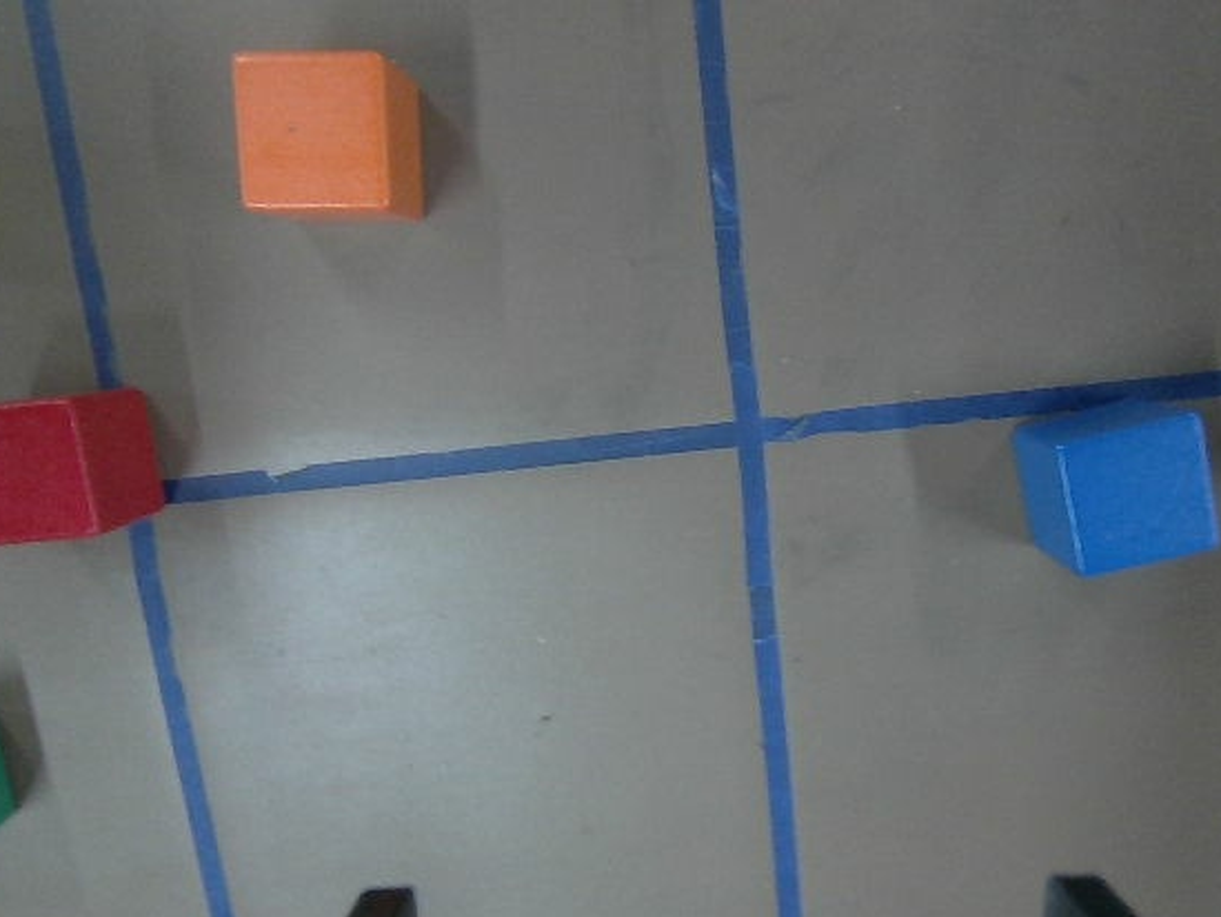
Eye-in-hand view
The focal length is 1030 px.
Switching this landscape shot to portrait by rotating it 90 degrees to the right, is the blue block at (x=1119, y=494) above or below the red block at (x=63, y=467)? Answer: Below
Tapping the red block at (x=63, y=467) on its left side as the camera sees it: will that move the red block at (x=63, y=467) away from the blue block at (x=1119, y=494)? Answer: No
